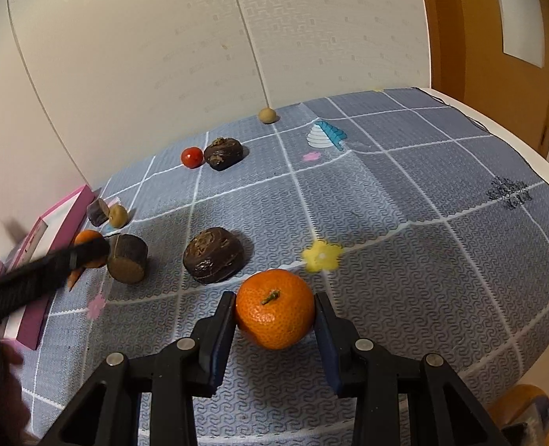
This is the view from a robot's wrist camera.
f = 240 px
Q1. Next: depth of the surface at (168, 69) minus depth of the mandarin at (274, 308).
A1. 20.3 cm farther.

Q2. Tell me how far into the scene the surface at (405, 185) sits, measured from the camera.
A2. It's 18.5 cm away.

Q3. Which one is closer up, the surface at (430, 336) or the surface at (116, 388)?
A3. The surface at (116, 388) is closer to the camera.

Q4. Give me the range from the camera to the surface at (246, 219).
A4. Approximately 19.9 cm.

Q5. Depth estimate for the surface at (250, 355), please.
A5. It's roughly 12.1 cm from the lens.

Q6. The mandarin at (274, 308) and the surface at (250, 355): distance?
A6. Close to 4.8 cm.

